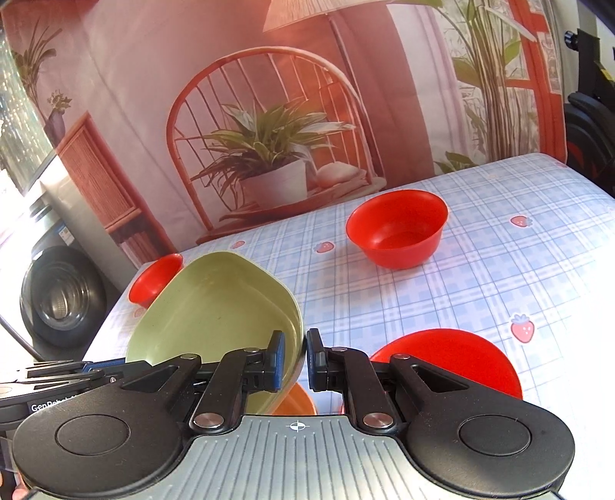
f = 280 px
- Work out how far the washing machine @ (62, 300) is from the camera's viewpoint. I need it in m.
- Close to 1.088 m.
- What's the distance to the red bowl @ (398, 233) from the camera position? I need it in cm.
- Somewhere near 35.4 cm.
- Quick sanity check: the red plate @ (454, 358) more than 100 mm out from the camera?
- Yes.
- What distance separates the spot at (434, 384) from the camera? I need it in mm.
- 73 mm or so.
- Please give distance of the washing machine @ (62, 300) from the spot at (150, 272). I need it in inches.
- I get 43.1 in.
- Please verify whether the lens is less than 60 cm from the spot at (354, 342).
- Yes.
